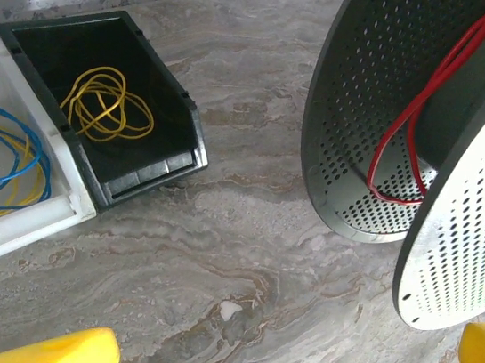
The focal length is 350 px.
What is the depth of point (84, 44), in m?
0.353
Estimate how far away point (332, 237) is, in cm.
43.0
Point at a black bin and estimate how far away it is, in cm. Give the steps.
Location: (52, 51)
Opposite edges: (68, 18), (162, 184)
Apparent size = √((162 − 68)² + (184 − 18)²) = 191 px
Physical size ≈ 18.4 cm
Depth = focal length × physical size / apparent size = 350 × 18.4 / 191 = 33.7 cm
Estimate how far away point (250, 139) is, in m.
0.452
